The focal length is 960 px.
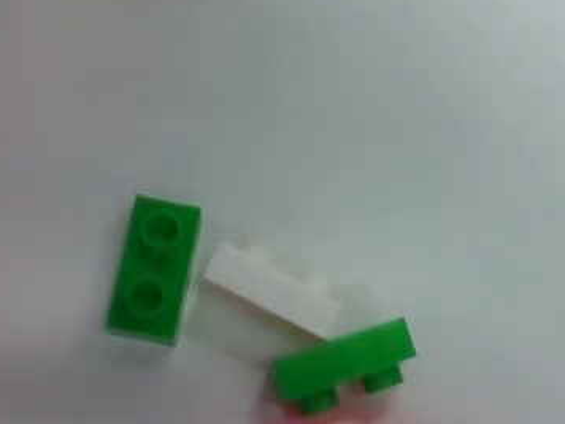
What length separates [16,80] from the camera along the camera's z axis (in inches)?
9.17

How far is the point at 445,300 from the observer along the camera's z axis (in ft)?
0.76

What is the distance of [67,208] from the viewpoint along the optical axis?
22.7 cm

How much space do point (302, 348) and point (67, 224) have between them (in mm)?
61

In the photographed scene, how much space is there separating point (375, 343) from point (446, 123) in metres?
0.06

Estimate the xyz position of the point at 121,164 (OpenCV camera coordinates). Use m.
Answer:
(-0.038, -0.011, 0.231)

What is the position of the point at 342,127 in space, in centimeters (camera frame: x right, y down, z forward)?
(1.5, -2.1, 23.8)

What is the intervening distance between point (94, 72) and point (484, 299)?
10.9cm

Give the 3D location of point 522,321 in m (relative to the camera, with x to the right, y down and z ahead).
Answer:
(0.058, 0.026, 0.231)

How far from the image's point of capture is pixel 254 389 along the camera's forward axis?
0.22m

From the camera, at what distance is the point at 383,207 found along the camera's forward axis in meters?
0.23

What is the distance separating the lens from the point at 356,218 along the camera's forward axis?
0.23 m

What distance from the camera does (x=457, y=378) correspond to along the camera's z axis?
22.6 centimetres

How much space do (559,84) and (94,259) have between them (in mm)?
125

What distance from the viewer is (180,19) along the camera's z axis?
24.1cm

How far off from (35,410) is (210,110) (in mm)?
80

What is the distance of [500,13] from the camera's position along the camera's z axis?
25.1cm

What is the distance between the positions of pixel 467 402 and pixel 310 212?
0.06m
